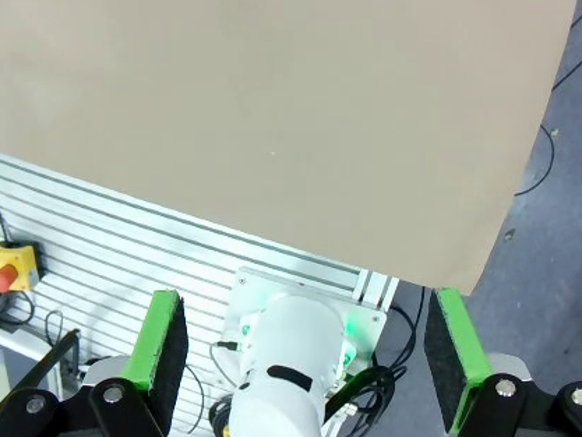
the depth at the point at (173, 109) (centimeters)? approx. 55.9 cm
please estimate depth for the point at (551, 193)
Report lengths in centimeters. approx. 140.4 cm
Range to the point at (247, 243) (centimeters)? approx. 75.9 cm
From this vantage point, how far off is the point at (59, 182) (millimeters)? approx. 783 mm
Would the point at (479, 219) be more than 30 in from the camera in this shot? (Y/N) N
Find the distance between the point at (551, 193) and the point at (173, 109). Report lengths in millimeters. approx. 1257 mm
